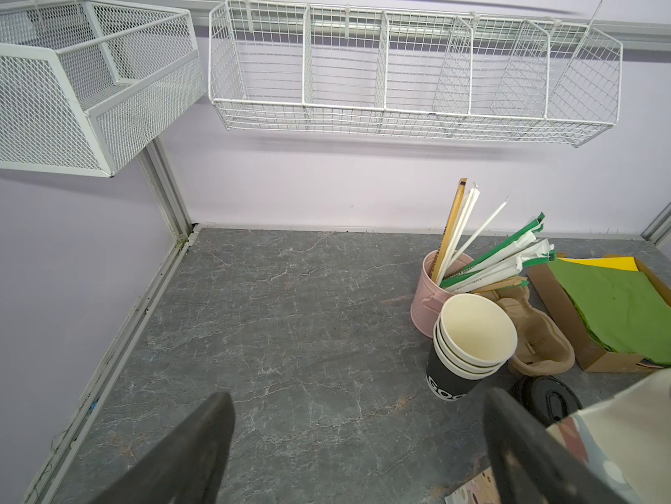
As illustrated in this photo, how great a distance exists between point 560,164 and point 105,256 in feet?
2.97

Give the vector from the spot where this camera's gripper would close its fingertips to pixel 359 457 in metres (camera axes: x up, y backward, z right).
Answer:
(-0.197, -0.271, 0.026)

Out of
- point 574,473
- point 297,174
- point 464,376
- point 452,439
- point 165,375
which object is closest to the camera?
point 574,473

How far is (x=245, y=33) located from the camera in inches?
17.73

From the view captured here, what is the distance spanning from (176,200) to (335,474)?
23.18 inches

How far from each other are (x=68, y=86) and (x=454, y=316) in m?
0.43

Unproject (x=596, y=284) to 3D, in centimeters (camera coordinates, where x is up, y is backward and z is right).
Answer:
(-5.7, -50.3, 49.4)

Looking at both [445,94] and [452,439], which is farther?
[445,94]

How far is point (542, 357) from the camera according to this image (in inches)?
17.13

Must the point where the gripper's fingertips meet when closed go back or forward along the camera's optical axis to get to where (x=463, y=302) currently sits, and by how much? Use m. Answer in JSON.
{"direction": "forward", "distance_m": 0.263}

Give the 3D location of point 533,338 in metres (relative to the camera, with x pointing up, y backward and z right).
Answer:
(-0.135, -0.454, 0.332)

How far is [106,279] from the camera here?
50.2 cm

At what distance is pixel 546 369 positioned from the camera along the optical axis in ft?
1.28

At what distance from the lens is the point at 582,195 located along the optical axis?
25.10 inches

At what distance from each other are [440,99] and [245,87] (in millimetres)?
353

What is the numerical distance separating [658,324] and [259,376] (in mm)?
665

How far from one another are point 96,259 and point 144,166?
0.19m

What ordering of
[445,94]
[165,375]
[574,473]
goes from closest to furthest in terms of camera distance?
[574,473] → [165,375] → [445,94]

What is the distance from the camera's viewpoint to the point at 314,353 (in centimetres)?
46.3

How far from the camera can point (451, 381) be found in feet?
1.19

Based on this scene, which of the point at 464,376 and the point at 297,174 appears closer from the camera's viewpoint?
the point at 464,376

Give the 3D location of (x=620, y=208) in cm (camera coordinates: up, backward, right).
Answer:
(10.0, -65.7, 71.1)

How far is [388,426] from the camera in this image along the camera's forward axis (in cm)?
39.0

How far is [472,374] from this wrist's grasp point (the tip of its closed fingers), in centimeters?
29.5

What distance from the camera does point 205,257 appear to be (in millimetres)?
612

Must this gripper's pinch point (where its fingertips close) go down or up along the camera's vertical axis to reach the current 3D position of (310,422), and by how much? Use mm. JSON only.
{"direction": "down", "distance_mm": 169}

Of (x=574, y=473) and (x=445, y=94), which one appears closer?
(x=574, y=473)
